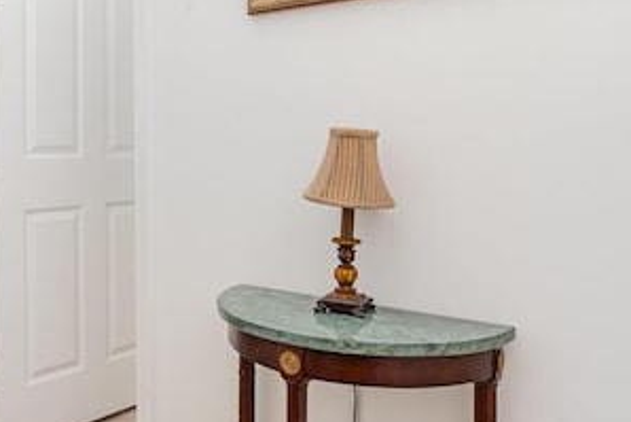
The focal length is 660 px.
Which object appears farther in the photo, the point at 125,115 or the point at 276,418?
the point at 125,115

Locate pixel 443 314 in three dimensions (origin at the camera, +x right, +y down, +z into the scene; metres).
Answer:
(0.21, 0.18, 1.25)

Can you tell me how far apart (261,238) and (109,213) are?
125 centimetres

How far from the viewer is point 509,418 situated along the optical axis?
1220 millimetres

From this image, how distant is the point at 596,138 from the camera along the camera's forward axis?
1.10 m

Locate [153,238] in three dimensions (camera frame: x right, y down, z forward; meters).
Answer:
(-0.40, 0.07, 1.59)

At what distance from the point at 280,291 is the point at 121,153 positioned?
53.2 inches

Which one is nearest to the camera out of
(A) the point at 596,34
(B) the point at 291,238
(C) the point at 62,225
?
(A) the point at 596,34

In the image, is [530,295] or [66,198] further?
[66,198]

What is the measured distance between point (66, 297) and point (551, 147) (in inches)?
72.2

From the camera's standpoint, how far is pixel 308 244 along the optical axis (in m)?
1.38

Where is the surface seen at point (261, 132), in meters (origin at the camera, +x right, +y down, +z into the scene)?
(-0.12, -0.17, 1.41)

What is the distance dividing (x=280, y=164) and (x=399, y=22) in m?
0.37

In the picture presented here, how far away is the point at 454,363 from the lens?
3.61 ft

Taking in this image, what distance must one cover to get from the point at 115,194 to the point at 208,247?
3.74ft

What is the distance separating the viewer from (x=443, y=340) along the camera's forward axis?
109cm

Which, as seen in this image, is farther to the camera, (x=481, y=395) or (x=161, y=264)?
(x=161, y=264)

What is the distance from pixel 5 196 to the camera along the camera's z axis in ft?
6.91

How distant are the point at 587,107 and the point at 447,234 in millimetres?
305

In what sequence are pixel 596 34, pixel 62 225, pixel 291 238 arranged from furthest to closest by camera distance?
pixel 62 225, pixel 291 238, pixel 596 34

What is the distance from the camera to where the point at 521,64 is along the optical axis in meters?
1.14

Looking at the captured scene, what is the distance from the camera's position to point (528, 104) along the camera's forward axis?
1.14 meters

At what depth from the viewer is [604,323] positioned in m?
1.13
